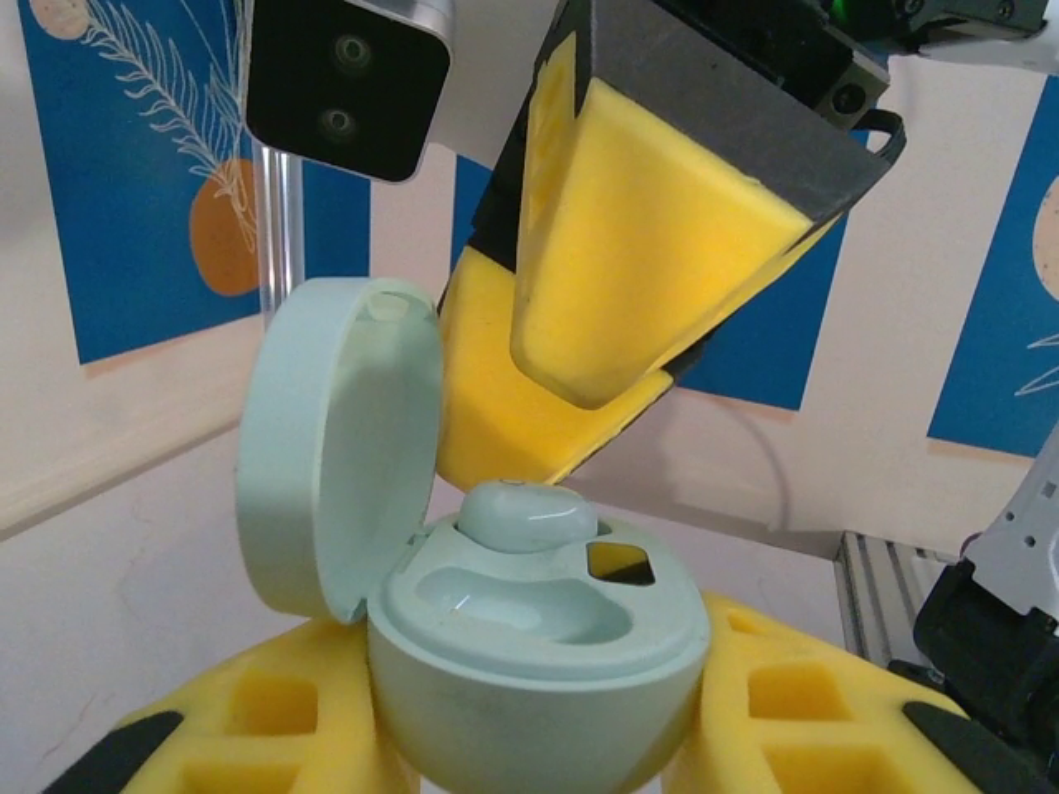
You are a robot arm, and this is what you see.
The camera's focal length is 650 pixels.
distance the charging case at pixel x=530, y=660 to the earbud at pixel x=525, y=515: 3.2 centimeters
deeper object, the earbud vs the charging case: the earbud
the earbud end-to-end length: 1.9 centimeters
